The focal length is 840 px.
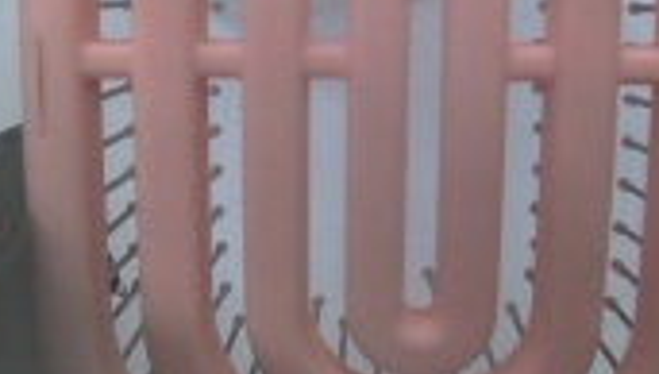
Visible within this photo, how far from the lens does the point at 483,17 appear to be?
68 millimetres

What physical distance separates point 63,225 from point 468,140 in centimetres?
3.7

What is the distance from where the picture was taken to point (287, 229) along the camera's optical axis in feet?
0.24

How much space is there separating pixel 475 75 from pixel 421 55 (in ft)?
0.66

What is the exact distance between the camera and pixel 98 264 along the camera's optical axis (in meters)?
0.08

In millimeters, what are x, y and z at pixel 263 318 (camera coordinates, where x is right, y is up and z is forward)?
(-6, -11, 76)

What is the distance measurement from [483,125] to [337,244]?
0.556ft

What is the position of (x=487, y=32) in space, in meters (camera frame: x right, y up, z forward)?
(0.013, 0.013, 0.068)

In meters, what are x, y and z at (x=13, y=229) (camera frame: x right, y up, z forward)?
(-0.028, -0.004, 0.075)

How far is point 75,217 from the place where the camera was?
77 millimetres

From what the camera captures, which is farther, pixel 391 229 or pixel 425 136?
pixel 425 136

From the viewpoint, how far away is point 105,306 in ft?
0.26

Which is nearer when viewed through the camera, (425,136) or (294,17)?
(294,17)

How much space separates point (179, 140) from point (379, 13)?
0.02m

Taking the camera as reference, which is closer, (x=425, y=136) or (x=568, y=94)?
(x=568, y=94)

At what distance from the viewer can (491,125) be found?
6.9 cm

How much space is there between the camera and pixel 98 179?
7.8 centimetres

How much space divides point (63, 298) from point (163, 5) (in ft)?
0.10

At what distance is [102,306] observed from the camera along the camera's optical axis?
8.0 centimetres

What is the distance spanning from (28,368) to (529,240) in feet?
0.60

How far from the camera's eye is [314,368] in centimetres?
7.7
